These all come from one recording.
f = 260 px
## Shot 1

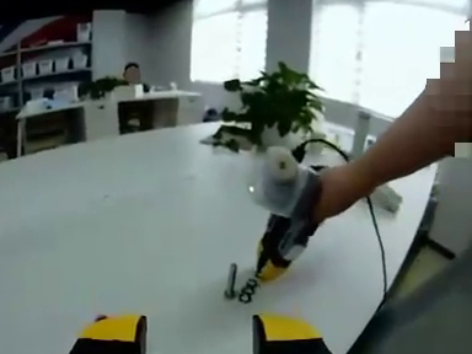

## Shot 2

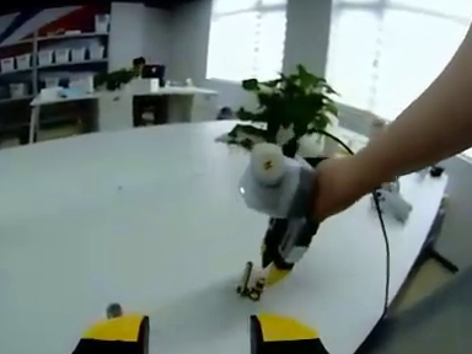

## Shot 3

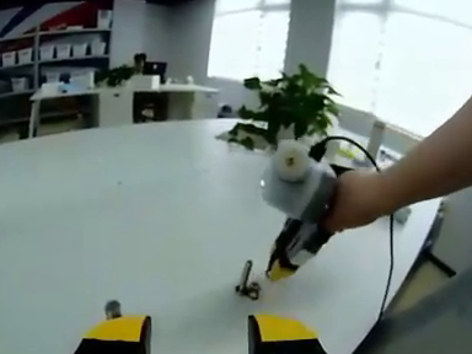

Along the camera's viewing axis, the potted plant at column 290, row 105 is 3 ft out.
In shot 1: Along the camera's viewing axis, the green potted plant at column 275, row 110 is 3 ft out.
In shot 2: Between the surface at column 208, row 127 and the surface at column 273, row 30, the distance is 8 ft.
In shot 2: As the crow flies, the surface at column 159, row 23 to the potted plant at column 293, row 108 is 17 ft.
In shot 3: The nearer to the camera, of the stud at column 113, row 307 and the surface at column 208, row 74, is the stud at column 113, row 307.
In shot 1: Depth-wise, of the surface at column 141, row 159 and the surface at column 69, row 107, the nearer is the surface at column 141, row 159.
